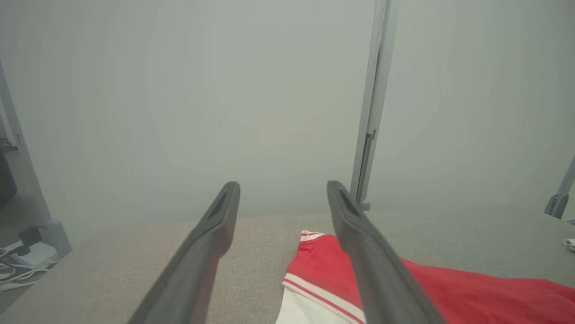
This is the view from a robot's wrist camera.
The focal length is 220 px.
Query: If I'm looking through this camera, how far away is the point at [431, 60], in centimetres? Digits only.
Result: 67.0
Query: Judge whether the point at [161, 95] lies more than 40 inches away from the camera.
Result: nope
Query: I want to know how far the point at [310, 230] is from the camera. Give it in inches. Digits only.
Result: 16.4
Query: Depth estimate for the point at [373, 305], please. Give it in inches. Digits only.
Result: 2.4
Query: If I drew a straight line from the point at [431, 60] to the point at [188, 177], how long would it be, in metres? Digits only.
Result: 0.838
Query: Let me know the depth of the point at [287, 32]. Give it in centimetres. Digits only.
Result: 58.7
